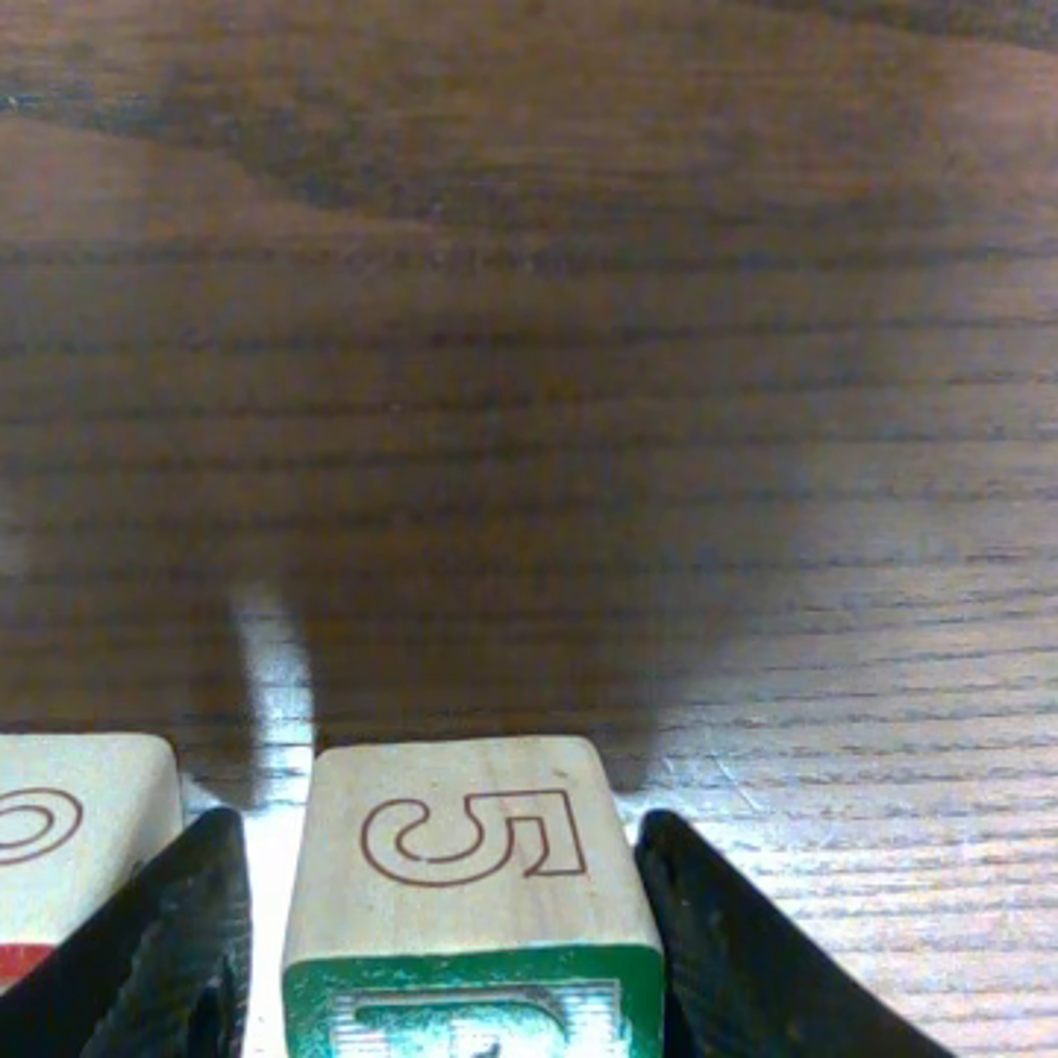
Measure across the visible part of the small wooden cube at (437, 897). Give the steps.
Physical size ~ 2.9 cm
Edges: (295, 897), (645, 897)
Size in the image = 645 - 295 = 350 px
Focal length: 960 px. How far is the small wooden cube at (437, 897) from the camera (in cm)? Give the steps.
Depth = focal length * physical size / size in the image = 960 * 2.9 / 350 = 8.0 cm
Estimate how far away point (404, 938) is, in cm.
7.4
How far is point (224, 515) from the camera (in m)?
0.092
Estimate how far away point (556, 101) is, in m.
0.080
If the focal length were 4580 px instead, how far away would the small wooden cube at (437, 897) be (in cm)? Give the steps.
Depth = focal length * physical size / size in the image = 4580 * 2.9 / 350 = 37.9 cm
